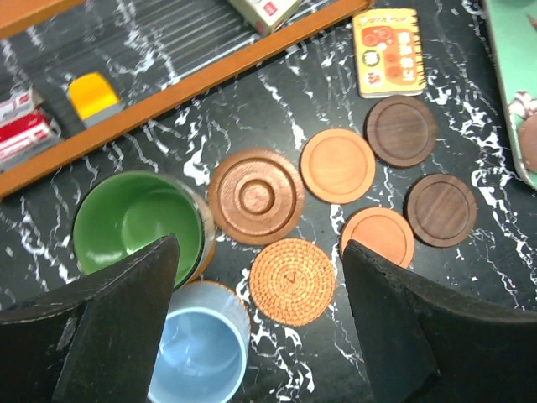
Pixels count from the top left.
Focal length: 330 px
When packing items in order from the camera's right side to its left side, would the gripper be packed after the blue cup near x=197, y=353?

No

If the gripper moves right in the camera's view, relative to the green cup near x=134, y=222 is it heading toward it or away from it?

Away from it

